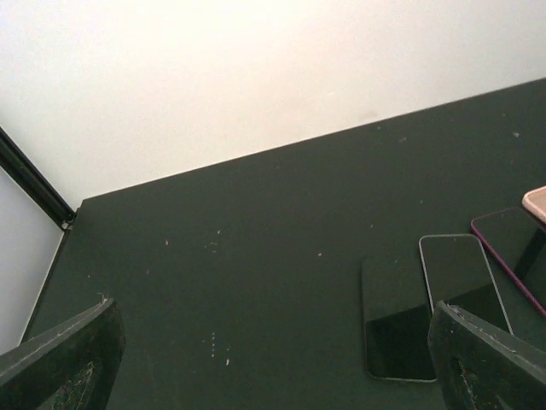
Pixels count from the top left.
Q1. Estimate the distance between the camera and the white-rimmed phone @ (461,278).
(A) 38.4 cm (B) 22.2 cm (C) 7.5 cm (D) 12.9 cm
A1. A

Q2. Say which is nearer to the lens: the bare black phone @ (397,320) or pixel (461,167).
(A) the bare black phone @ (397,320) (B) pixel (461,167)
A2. A

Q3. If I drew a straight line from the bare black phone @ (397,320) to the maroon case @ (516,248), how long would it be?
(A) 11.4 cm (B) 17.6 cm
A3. B

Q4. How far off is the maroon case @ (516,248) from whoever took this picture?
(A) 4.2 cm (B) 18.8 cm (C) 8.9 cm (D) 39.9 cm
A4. D

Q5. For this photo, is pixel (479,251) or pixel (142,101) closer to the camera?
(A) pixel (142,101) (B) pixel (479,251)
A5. B

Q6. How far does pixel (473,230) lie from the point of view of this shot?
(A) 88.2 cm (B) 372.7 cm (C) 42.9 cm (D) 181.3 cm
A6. C

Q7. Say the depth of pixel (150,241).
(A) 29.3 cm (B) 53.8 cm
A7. B

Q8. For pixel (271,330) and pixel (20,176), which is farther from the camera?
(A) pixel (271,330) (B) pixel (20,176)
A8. B

